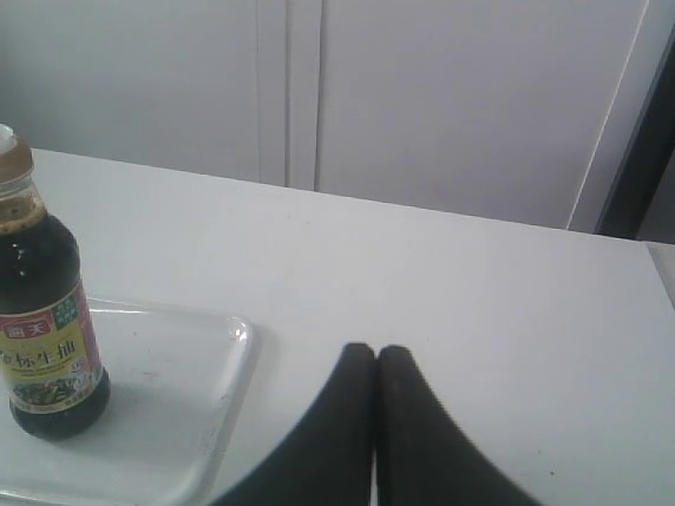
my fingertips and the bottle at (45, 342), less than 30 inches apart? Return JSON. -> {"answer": true}
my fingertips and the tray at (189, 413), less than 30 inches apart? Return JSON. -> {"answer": true}
